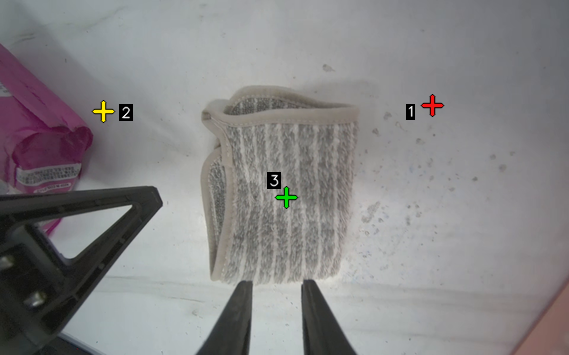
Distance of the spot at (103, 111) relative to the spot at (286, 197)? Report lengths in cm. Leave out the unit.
18.8

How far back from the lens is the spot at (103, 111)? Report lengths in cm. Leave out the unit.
18.8

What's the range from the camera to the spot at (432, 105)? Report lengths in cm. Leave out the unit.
14.8

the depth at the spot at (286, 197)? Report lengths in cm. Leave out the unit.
16.4

